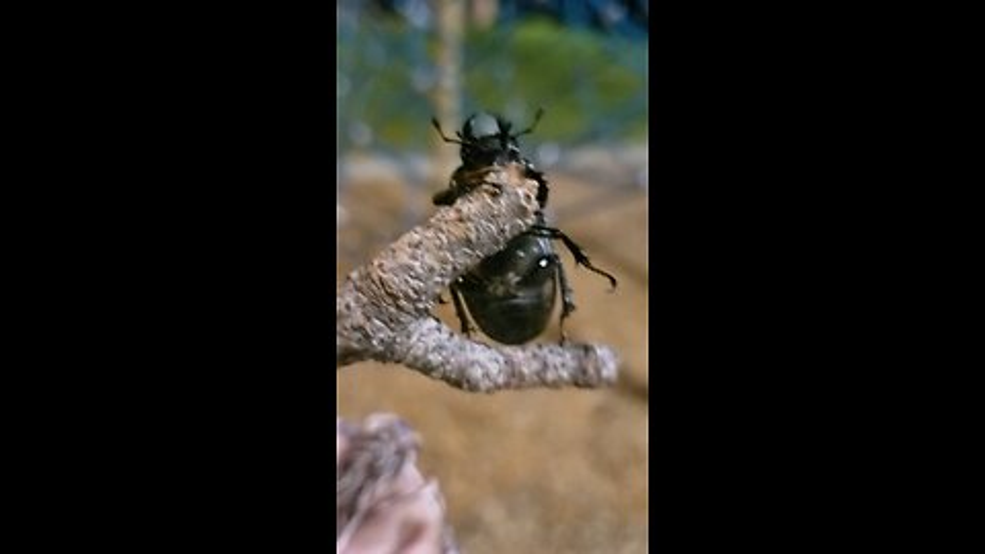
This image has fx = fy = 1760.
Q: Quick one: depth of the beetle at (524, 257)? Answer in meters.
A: 0.280 m
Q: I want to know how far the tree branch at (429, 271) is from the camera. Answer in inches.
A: 10.5 in
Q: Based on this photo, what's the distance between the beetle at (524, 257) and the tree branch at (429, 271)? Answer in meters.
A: 0.021 m
